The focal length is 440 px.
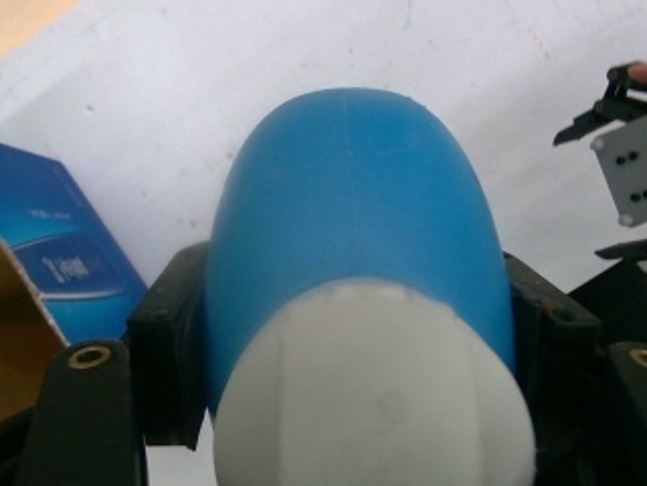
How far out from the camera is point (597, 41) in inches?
17.13

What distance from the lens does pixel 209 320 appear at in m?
0.08

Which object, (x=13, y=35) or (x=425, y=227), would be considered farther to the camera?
(x=13, y=35)

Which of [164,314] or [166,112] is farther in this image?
[166,112]

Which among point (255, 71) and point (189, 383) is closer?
point (189, 383)

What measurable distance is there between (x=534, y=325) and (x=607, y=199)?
1.443ft

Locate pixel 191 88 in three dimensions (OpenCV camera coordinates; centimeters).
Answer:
(-13.2, -15.3, 42.7)

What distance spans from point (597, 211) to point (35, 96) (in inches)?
22.46

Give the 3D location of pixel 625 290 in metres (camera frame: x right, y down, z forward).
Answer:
(0.366, 0.058, 0.552)

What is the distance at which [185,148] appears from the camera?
0.43m

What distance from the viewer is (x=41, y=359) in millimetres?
374

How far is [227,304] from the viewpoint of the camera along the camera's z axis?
2.89 inches

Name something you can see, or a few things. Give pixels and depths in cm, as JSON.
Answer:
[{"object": "white cap", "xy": [375, 389], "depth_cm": 5.2}]

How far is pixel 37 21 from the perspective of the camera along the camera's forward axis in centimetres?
42.3

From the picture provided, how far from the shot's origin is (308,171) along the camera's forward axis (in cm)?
7.7

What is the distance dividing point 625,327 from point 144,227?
1.844 feet

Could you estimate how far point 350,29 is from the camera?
1.405ft
